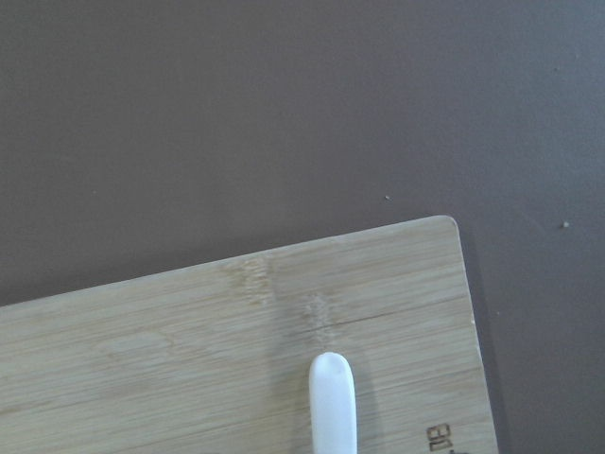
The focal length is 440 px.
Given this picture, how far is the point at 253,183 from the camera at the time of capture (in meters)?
0.19

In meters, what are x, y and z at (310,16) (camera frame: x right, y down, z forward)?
(0.003, -0.091, 0.188)

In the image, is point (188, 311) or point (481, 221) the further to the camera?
point (481, 221)

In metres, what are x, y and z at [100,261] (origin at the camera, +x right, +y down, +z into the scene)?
(-0.085, 0.013, 0.186)

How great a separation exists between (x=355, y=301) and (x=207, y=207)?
7.4 cm

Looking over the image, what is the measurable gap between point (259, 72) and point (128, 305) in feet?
0.36

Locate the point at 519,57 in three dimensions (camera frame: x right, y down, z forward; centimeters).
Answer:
(9.6, -7.7, 19.5)

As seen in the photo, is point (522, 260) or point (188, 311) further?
point (522, 260)

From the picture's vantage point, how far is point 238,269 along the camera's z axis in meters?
0.17

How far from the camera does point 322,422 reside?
0.541ft

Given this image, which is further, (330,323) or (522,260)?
(522,260)

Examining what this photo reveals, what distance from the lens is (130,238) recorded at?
18.6 centimetres

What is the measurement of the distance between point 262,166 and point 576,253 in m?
0.15

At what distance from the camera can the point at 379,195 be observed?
7.59 inches

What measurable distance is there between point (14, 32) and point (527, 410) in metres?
0.28

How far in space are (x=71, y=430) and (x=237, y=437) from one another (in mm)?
65

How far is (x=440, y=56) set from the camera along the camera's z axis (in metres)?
0.19

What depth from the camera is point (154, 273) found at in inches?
7.37

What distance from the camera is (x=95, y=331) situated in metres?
0.17

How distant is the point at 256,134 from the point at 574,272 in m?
0.16

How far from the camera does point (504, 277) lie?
0.650 ft
